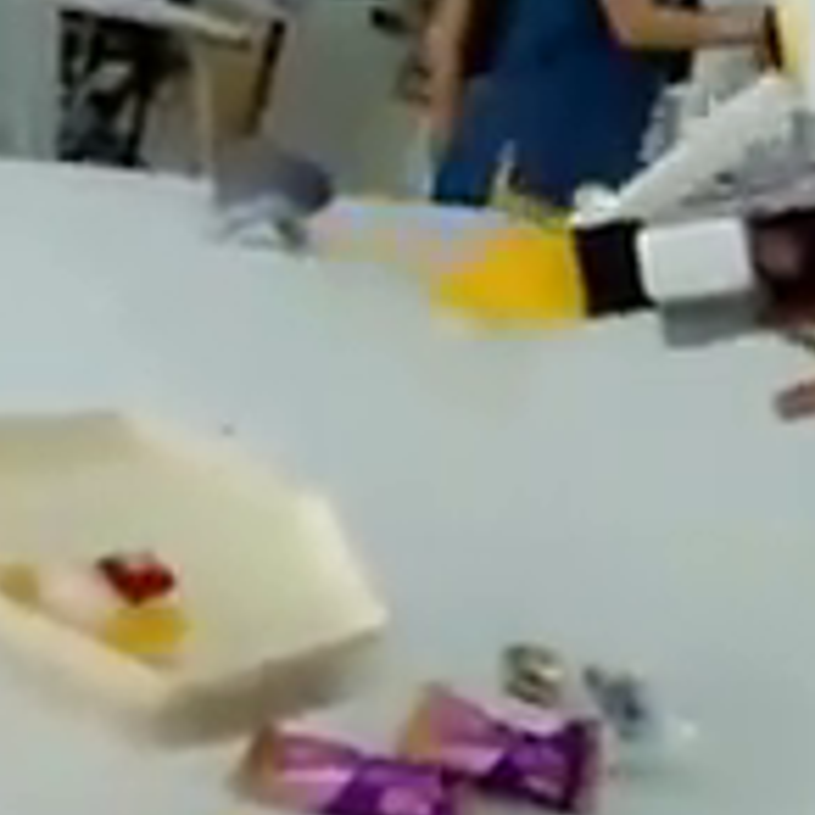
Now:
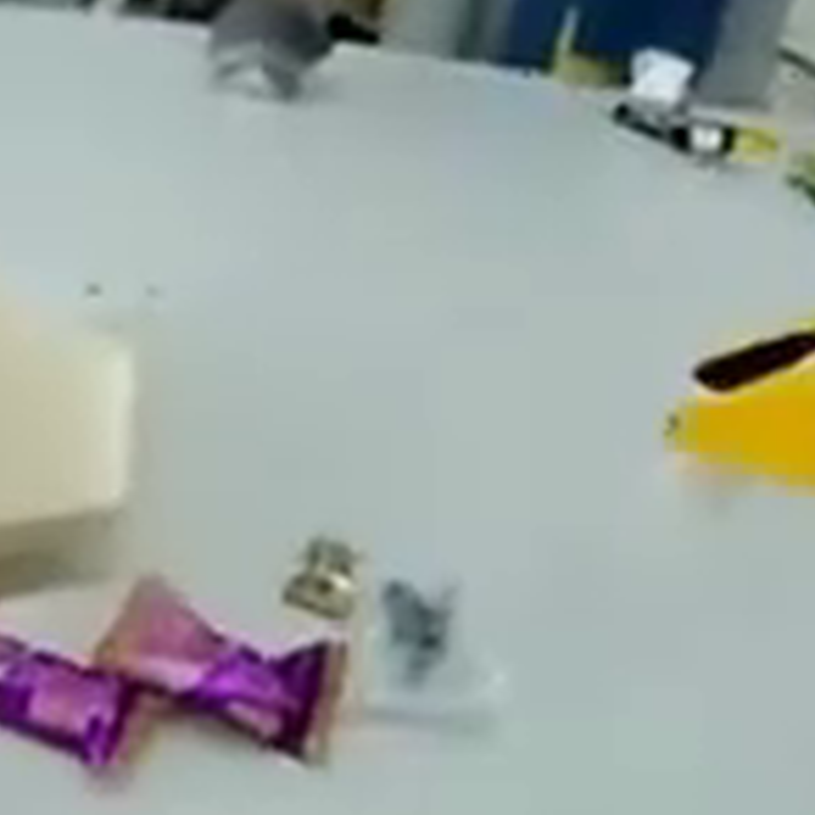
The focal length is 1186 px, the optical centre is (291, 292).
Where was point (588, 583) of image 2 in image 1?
[715, 656]
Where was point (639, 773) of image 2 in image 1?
[808, 795]
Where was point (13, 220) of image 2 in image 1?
[131, 373]
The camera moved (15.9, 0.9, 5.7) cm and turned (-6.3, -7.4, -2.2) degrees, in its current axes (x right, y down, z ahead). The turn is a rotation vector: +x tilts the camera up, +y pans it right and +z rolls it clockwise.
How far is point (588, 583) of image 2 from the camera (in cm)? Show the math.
In image 1: (715, 656)
Lens distortion: too large to triangulate
Depth ~ 50.7 cm
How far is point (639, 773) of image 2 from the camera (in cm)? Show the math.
In image 1: (808, 795)
Lens distortion: too large to triangulate
Depth ~ 40.3 cm
